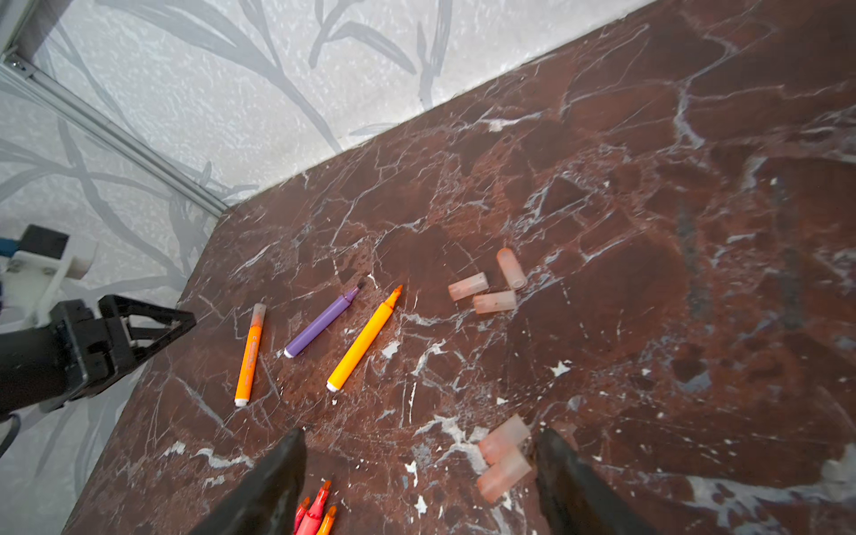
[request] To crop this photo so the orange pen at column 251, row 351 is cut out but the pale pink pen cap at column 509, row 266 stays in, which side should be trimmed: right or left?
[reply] Left
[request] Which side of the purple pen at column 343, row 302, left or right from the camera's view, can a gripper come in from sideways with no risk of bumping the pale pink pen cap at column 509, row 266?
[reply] Left
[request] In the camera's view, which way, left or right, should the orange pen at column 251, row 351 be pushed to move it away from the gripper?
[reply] Left
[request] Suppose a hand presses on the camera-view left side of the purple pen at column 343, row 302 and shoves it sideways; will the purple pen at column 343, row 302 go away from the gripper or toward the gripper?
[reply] Toward the gripper
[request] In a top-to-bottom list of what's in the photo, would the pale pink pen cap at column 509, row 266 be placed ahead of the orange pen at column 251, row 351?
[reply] Yes
